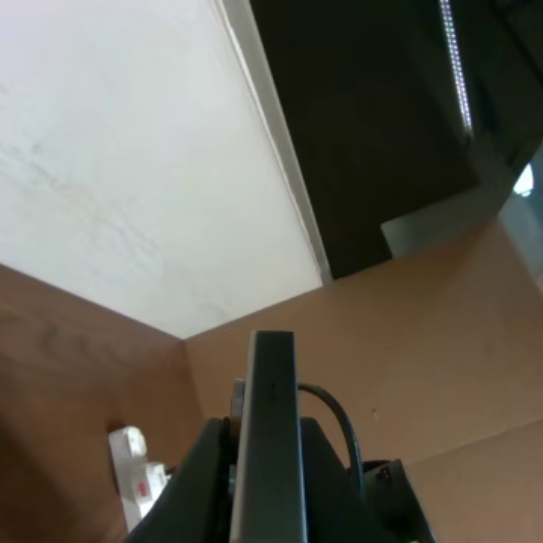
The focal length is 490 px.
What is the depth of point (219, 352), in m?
1.128
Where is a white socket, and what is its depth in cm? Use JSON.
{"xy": [139, 462], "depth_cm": 67.8}
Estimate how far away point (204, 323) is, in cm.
109.9
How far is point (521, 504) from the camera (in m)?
0.897
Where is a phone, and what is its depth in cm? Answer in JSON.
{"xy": [270, 430], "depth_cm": 8.1}
